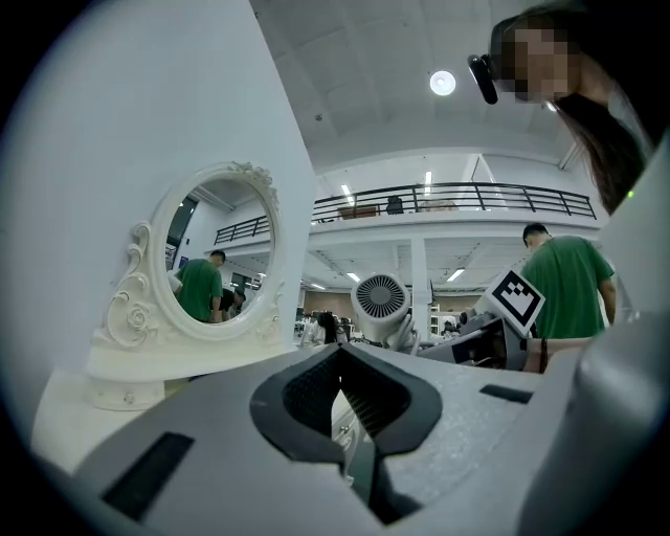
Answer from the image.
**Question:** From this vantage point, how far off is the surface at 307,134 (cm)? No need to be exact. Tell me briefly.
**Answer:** The distance between the lens and the surface at 307,134 is 361 centimeters.

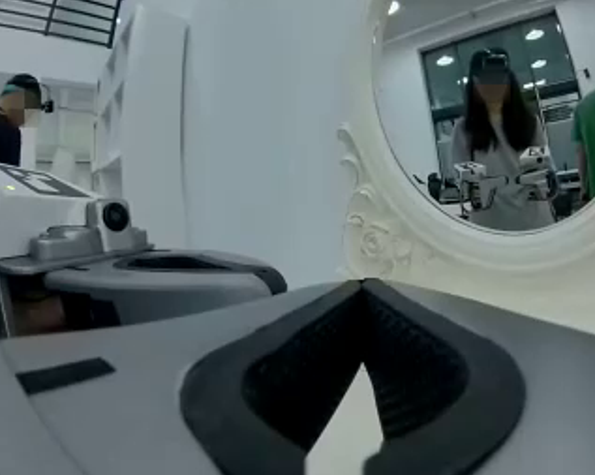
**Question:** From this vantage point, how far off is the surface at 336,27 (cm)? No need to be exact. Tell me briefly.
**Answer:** The distance between the lens and the surface at 336,27 is 50 centimeters.

